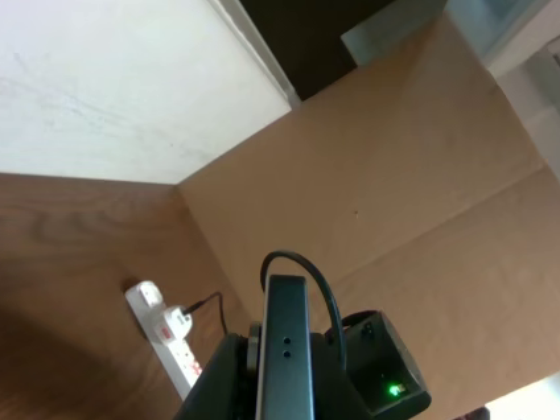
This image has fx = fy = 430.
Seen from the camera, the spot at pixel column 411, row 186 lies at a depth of 0.974 metres.
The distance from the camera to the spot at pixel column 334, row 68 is 1.043 metres.
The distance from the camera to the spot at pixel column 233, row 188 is 1.079 metres.
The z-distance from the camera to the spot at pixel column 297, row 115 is 1.032 metres.
